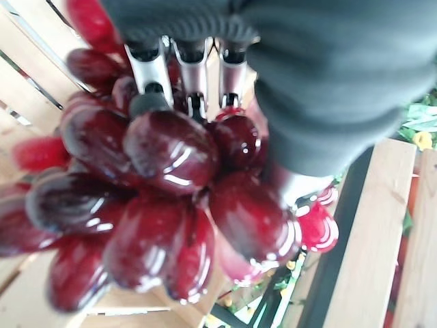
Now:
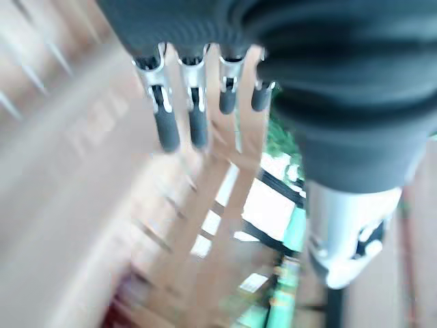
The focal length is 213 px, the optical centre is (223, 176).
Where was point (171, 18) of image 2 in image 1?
on the gripper
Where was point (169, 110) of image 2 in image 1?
moved
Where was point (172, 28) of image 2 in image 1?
on the gripper
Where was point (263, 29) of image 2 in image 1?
on the gripper
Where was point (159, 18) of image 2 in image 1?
on the gripper
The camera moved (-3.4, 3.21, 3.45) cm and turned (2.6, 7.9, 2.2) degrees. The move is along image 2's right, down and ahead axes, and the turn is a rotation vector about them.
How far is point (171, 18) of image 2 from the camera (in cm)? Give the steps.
Same point in image 1: it moves with the camera, so can't triangulate
Estimated depth ~ 6.8 cm
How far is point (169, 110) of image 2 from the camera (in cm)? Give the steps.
Same point in image 1: it moved, so can't triangulate
Estimated depth ~ 11.4 cm
